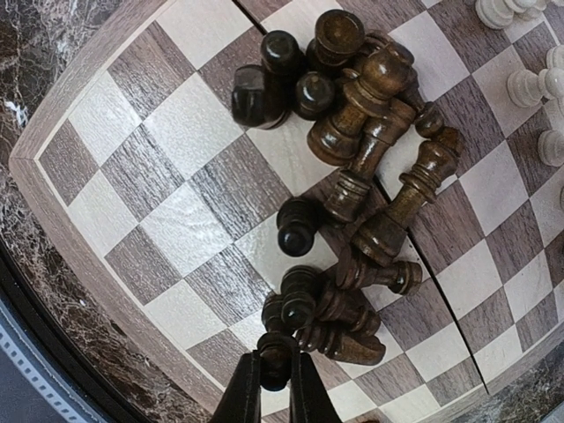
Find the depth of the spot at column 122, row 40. Estimated at 0.101m.
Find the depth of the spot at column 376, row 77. Estimated at 0.070m.
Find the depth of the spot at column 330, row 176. Estimated at 0.109m.
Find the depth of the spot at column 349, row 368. Estimated at 0.131m.
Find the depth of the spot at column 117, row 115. Estimated at 0.110m.
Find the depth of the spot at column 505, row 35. Estimated at 0.086m.
